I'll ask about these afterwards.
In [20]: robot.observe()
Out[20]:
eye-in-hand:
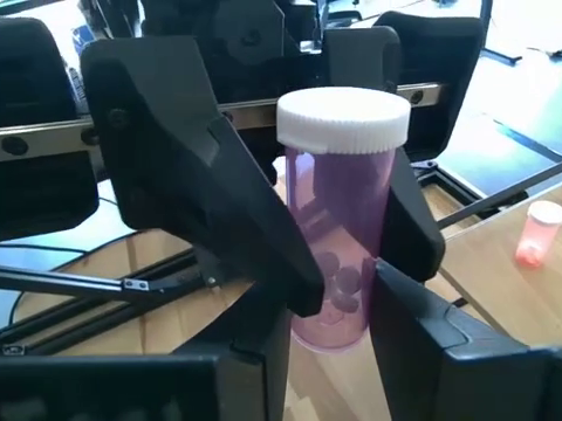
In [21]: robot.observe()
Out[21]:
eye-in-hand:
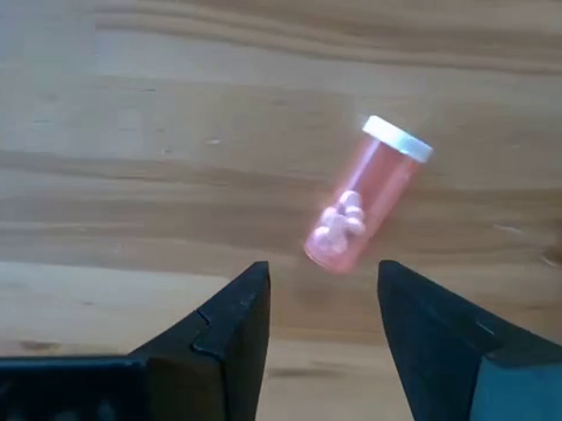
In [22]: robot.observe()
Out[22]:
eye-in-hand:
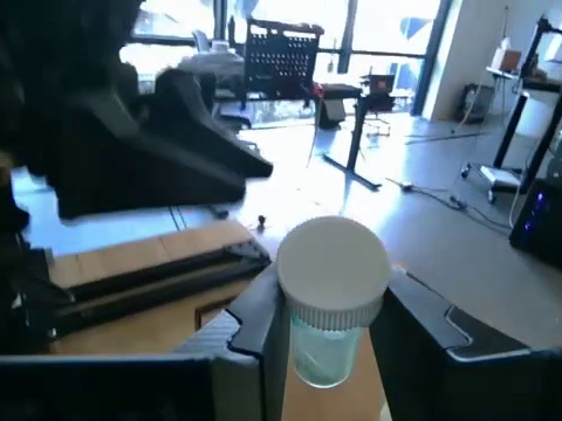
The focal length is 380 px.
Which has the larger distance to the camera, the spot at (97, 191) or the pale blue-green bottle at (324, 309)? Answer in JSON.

{"estimate": "spot at (97, 191)"}

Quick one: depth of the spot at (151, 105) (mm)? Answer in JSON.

{"estimate_mm": 184}

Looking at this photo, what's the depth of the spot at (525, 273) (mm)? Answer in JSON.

{"estimate_mm": 2244}

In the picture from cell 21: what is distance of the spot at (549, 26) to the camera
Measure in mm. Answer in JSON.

{"estimate_mm": 151}

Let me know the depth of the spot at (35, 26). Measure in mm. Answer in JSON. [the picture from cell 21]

{"estimate_mm": 158}

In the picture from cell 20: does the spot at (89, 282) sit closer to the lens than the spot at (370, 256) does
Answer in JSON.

{"estimate": false}

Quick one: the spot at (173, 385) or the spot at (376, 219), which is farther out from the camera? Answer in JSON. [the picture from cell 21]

{"estimate": "spot at (376, 219)"}

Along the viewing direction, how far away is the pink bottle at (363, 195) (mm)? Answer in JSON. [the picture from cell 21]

{"estimate_mm": 174}

